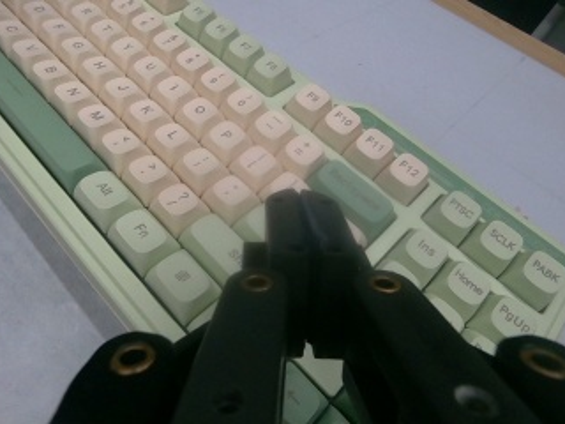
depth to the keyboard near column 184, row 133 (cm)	17
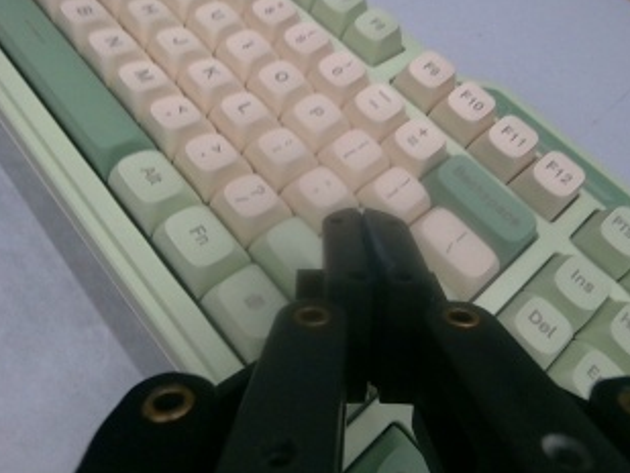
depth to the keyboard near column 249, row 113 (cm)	14
